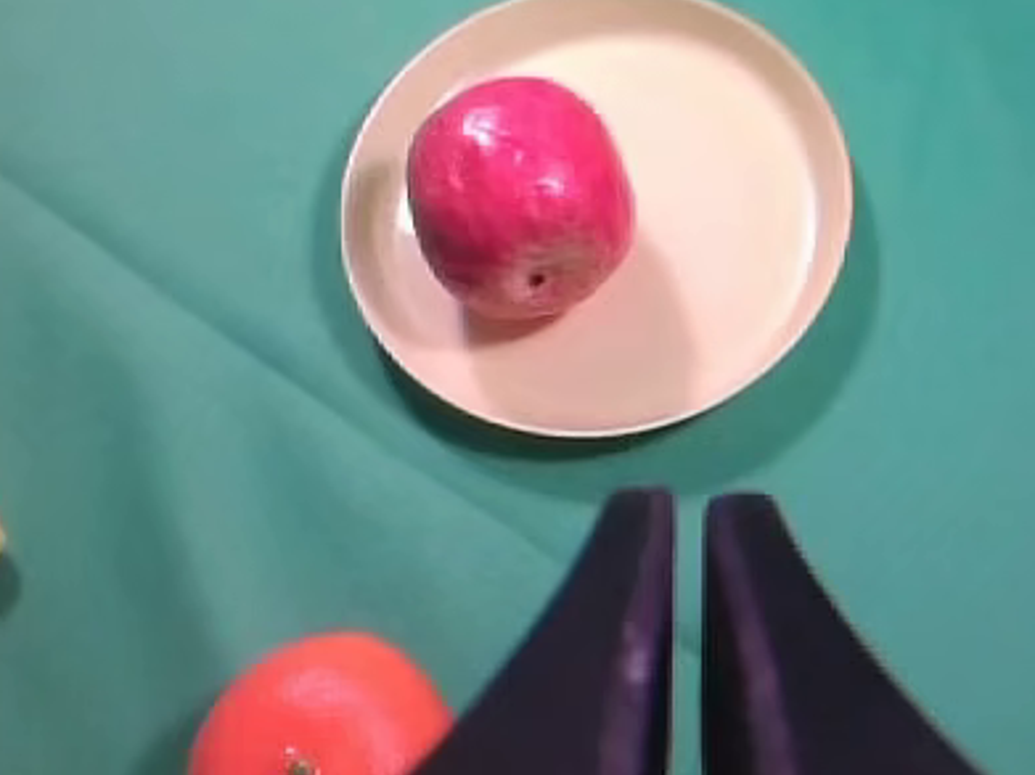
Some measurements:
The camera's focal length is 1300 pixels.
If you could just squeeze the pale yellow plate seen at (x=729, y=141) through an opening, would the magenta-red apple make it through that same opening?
yes
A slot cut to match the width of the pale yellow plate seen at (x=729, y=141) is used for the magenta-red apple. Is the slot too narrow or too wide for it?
too wide
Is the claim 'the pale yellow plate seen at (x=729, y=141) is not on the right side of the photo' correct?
no
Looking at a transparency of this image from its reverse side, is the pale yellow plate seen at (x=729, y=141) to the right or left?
left
